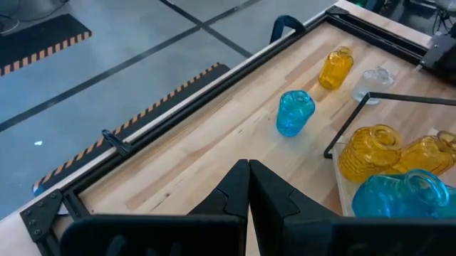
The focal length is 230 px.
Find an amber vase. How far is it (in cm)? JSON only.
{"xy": [369, 155], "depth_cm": 34.1}
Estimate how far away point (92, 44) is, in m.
2.016
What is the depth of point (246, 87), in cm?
57.9
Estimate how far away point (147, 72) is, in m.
1.849
